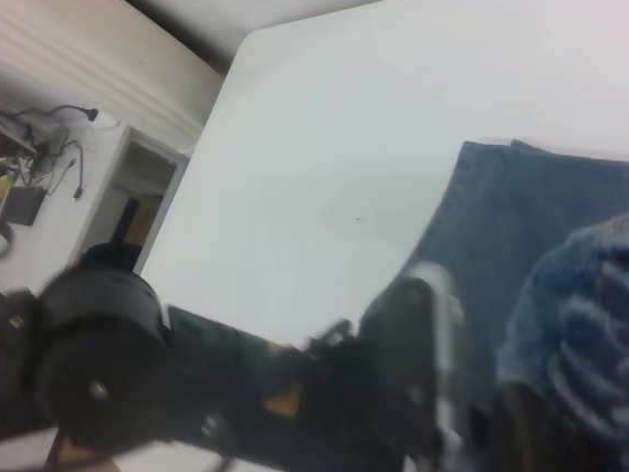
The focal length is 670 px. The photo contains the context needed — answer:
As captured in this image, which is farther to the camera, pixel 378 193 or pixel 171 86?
pixel 171 86

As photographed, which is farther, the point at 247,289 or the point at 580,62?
the point at 247,289

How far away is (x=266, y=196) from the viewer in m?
0.760

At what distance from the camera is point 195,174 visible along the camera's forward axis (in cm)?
93.6

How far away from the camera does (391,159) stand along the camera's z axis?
610 mm

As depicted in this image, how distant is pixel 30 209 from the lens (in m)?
2.252

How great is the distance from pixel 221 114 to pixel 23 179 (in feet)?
5.334

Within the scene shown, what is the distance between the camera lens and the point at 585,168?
17.46 inches

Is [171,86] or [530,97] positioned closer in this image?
[530,97]

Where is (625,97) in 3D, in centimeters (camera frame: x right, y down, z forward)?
(20.2, -9.0, 44.9)

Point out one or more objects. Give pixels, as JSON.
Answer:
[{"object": "cabinet", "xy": [143, 188]}, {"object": "ruched waistband", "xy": [606, 310]}]

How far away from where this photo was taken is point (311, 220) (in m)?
0.671

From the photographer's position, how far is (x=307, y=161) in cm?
72.0

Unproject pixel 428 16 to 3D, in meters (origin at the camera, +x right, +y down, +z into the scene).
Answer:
(0.109, -0.211, 0.655)

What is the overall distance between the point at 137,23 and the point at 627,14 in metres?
0.773

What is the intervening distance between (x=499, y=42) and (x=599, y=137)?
151mm

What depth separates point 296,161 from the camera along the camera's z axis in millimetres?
738

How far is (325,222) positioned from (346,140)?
91mm
